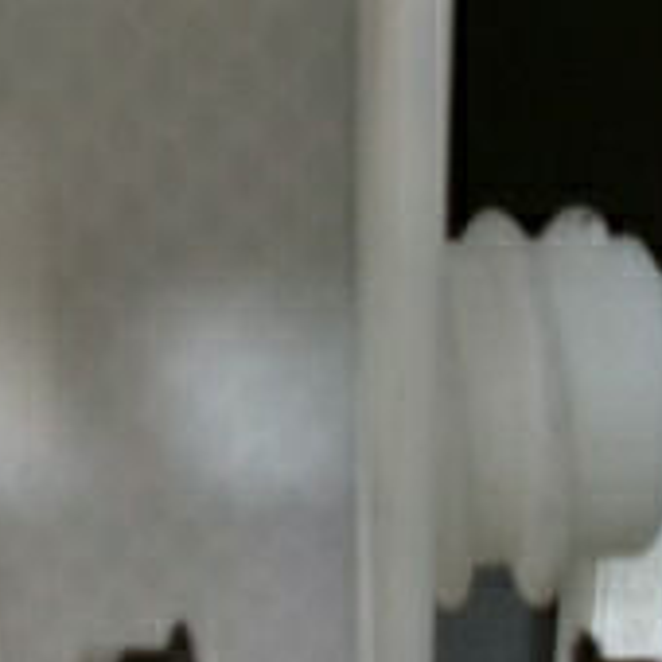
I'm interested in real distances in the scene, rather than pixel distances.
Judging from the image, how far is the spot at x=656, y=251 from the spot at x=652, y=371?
4.3 cm
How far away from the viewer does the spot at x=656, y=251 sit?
9.6 cm
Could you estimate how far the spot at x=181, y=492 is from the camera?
9.9 cm
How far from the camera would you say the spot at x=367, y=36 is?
8.7 cm
